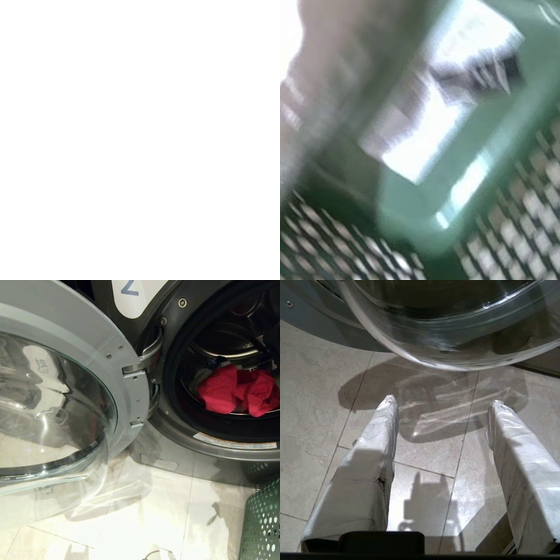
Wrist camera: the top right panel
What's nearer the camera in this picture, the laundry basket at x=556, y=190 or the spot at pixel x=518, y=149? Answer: laundry basket at x=556, y=190
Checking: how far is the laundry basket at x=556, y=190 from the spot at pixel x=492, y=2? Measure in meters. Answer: 0.204
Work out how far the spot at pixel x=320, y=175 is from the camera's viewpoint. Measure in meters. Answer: 0.629
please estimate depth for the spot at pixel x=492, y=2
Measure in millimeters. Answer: 601
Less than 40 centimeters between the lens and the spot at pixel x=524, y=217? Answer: no
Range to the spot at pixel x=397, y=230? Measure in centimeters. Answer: 66.2
